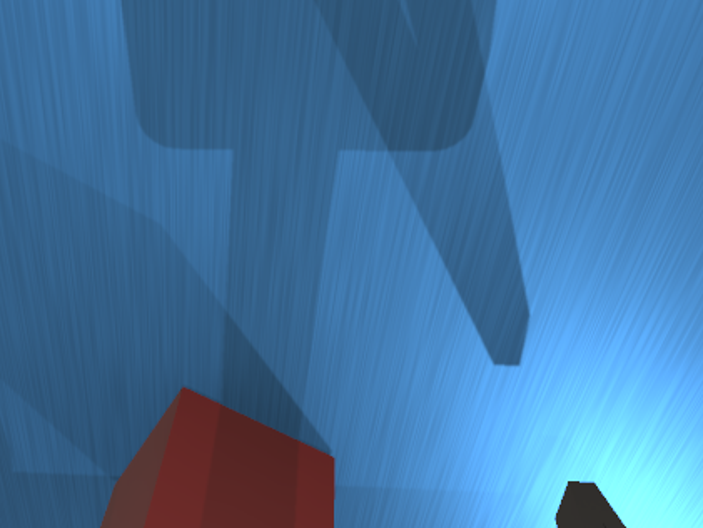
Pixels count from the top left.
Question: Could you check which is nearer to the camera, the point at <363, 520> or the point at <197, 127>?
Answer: the point at <197, 127>

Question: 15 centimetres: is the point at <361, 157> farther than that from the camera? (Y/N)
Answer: N

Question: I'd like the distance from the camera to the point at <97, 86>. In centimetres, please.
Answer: 9.9 centimetres

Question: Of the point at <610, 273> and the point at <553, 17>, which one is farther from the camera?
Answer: the point at <610, 273>

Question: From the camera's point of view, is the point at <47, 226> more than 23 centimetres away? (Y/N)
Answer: N

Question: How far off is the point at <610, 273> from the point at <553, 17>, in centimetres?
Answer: 4.2 centimetres

